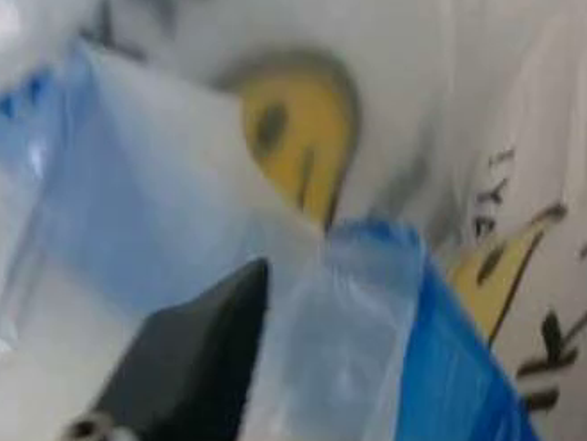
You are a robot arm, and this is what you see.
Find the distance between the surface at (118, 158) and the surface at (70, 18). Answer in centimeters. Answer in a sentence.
The surface at (118, 158) and the surface at (70, 18) sit about 4.1 centimetres from each other.
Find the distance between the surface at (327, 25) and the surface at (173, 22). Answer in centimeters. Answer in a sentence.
The surface at (327, 25) and the surface at (173, 22) sit about 7.1 centimetres from each other.
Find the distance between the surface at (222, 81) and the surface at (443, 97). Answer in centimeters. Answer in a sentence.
The surface at (222, 81) and the surface at (443, 97) sit about 13.6 centimetres from each other.
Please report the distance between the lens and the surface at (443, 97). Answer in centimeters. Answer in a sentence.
The estimated depth of the surface at (443, 97) from the camera is 33.2 centimetres.
